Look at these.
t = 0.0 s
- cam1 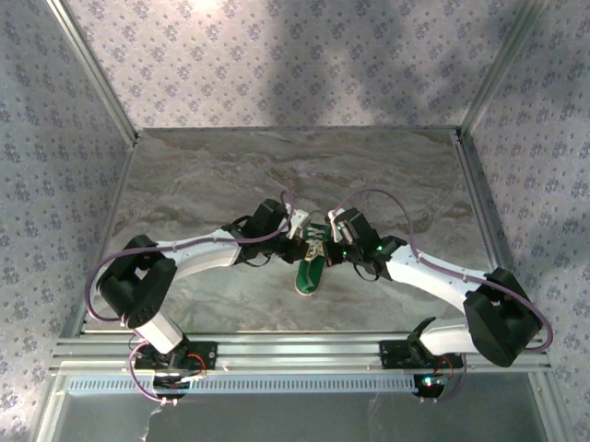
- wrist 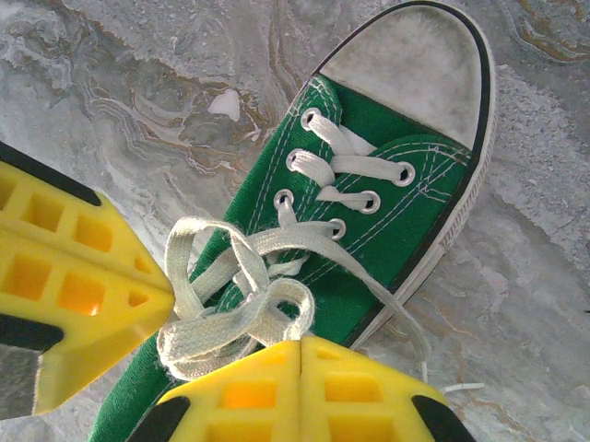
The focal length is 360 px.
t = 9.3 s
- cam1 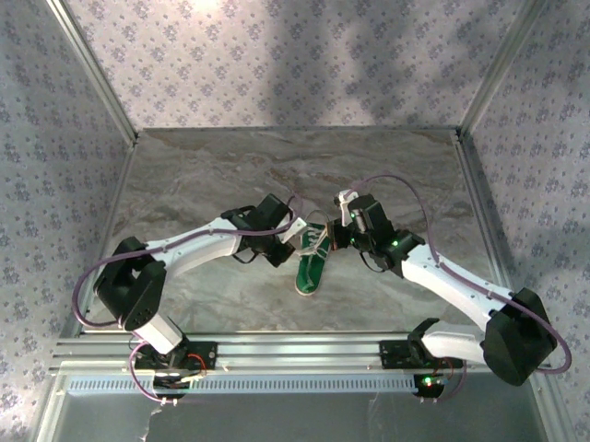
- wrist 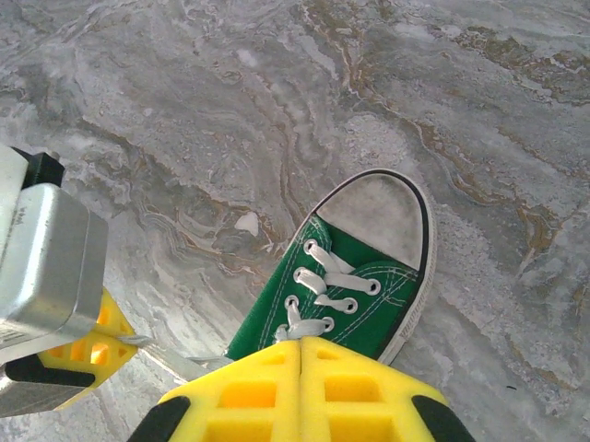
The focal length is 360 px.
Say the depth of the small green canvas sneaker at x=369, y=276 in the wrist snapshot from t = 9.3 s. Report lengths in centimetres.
21 cm
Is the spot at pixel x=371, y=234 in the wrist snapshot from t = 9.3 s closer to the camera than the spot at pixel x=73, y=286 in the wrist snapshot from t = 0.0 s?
Nope
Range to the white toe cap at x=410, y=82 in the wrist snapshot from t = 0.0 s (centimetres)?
14 cm
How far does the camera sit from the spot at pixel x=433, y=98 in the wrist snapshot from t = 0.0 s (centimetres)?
14 cm
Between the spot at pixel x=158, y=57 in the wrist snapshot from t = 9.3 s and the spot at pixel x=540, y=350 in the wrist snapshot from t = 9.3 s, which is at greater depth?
The spot at pixel x=158, y=57 in the wrist snapshot from t = 9.3 s
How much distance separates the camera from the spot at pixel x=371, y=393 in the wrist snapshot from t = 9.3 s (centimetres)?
7 cm
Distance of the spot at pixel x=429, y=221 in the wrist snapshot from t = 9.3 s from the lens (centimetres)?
21 cm
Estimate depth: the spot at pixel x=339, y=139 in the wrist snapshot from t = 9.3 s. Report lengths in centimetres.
29 cm
